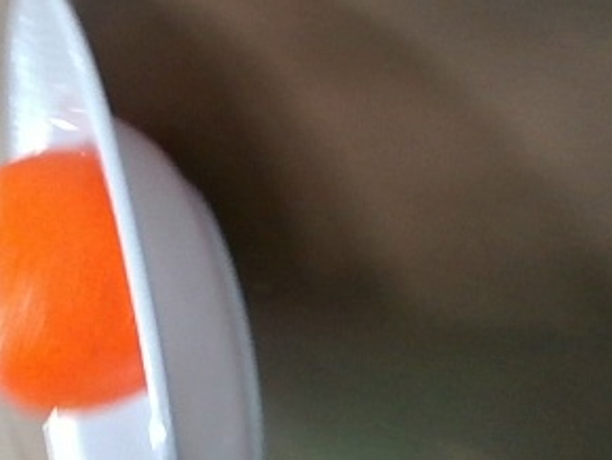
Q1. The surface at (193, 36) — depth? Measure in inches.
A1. That's 8.0 inches.

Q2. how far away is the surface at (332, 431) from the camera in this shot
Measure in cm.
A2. About 24.4 centimetres.

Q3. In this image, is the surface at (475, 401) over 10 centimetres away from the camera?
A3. yes

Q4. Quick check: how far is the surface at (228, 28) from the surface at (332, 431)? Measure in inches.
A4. Close to 4.8 inches.

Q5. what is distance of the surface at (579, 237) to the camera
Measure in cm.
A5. That's 15.0 centimetres.

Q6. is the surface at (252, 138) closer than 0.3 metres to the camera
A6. yes

